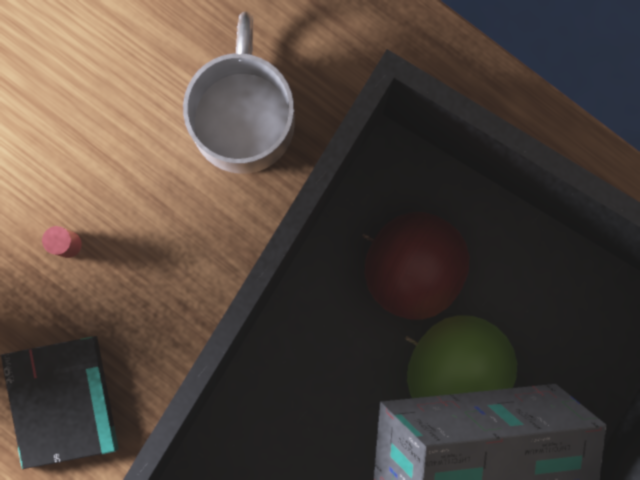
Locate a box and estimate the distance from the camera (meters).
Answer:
(59, 402), 1.462 meters

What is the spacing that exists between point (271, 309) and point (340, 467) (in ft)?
0.425

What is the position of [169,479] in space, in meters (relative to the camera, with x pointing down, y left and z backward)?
(0.180, 0.113, -1.484)

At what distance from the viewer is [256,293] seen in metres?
1.274

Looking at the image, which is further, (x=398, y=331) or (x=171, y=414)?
(x=398, y=331)

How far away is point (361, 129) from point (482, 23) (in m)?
0.975

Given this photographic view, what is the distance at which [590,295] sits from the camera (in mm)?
1491

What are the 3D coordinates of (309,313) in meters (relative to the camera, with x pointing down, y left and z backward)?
(0.055, 0.008, -1.490)

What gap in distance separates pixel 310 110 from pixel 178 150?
0.105 metres

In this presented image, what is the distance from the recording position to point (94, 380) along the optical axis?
4.800ft

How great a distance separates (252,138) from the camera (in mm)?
1495

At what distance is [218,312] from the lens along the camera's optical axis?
4.898 ft

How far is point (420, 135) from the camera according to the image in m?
1.485

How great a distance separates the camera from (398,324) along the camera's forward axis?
1.490 meters

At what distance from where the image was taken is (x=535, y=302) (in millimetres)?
1491

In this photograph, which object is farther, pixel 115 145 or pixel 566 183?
pixel 115 145

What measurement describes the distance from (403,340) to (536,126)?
191 millimetres

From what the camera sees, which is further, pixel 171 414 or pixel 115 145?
pixel 115 145
